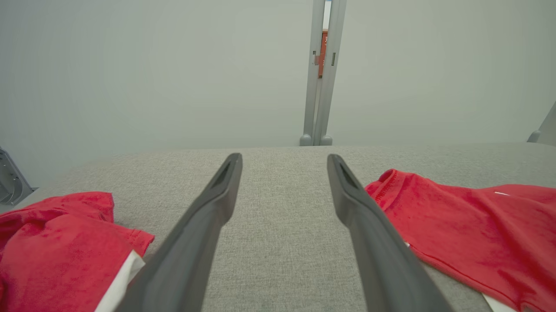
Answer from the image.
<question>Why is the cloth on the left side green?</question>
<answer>The cloth on the left isn't green; it is red.</answer>
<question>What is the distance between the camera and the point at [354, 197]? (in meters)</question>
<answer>0.077</answer>
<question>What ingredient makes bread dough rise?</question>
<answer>Yeast</answer>
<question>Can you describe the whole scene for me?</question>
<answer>Two dark gripper fingers reach out over a flat, grey, textured surface. Red cloth lies on the left and on the right, with a little white showing at the edges. Behind the surface is a plain pale wall or panel, with metal posts standing in front of it.</answer>
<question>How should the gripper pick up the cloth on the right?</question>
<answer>Pinch a raised fold of the cloth between the fingers and lift it slowly.</answer>
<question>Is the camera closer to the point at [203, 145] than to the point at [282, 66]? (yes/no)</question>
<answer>No.</answer>
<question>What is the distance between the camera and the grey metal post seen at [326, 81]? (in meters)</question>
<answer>0.633</answer>
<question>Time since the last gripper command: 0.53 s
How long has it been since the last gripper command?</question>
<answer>It has been 0.53 s since the last gripper command.</answer>
